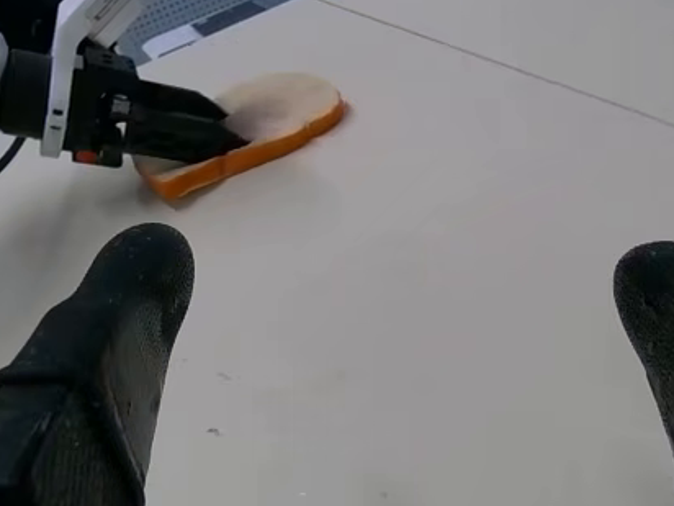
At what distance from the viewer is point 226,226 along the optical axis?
35.6 cm

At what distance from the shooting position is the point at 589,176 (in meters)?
0.31

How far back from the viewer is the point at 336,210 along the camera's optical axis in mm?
343

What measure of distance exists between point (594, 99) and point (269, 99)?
0.710 ft

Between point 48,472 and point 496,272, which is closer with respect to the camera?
point 48,472

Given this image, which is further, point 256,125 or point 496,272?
point 256,125

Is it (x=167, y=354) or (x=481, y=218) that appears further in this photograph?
(x=481, y=218)

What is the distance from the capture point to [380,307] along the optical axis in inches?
10.88

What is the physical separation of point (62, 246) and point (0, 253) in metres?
0.05

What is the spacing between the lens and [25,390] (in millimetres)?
67

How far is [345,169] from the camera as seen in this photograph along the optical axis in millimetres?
373

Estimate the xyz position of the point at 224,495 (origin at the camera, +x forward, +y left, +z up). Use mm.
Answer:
(226, 39, -84)

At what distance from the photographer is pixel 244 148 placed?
39.7 centimetres

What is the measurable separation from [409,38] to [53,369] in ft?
1.56

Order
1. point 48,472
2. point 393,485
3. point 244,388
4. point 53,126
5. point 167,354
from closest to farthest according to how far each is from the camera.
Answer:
point 48,472 → point 167,354 → point 393,485 → point 244,388 → point 53,126

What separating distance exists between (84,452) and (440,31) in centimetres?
47.9

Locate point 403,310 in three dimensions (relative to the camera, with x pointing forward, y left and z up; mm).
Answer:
(271, -28, -24)

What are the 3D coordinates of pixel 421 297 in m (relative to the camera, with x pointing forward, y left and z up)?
(0.274, -0.036, -0.019)

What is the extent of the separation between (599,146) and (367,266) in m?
0.13

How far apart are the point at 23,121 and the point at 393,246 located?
0.23m

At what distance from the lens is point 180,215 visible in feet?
1.24

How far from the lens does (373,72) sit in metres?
0.47

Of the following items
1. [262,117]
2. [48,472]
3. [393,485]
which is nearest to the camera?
[48,472]
